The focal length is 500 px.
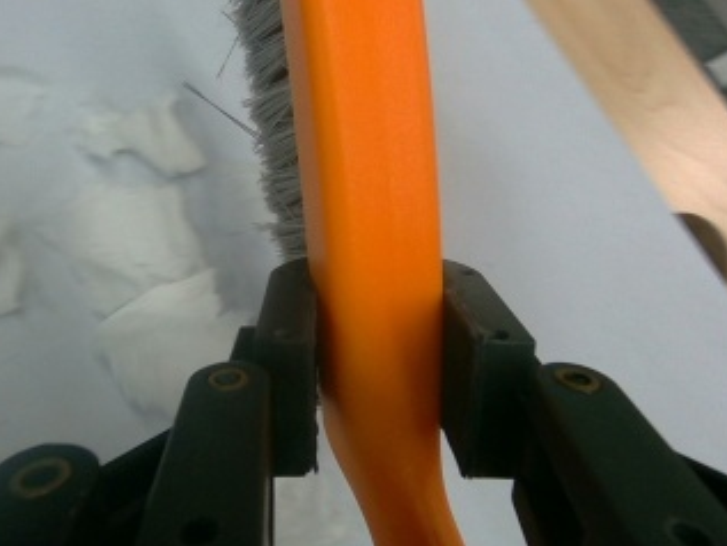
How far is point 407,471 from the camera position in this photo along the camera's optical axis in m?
0.093

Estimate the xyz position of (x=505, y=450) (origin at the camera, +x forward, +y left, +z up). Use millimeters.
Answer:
(80, -22, -28)

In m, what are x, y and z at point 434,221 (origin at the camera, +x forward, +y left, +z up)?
(0.089, -0.012, 0.009)

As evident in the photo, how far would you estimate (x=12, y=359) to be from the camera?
0.165m

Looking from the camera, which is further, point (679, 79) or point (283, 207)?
point (679, 79)

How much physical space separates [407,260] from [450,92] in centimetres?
17.0

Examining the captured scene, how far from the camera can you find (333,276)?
0.088 meters

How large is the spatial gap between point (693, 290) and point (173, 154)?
244 millimetres

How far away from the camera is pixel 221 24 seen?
0.212m

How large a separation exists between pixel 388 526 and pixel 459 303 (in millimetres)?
46

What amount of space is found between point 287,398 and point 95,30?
198 mm

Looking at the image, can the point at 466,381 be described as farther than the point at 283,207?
No

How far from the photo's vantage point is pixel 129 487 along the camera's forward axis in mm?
62

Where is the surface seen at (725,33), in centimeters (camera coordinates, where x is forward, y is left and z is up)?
(142.2, -97.9, 65.0)

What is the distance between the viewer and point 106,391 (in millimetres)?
171

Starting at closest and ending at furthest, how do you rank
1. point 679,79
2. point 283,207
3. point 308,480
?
1. point 283,207
2. point 308,480
3. point 679,79

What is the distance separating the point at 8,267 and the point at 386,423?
15.7 cm

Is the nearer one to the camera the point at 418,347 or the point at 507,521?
the point at 418,347

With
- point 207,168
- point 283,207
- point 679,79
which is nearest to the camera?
point 283,207

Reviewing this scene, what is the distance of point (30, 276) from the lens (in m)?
0.171

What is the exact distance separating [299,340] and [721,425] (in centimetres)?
23.9

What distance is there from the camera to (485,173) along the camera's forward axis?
0.229 meters

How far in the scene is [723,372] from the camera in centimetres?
24.0
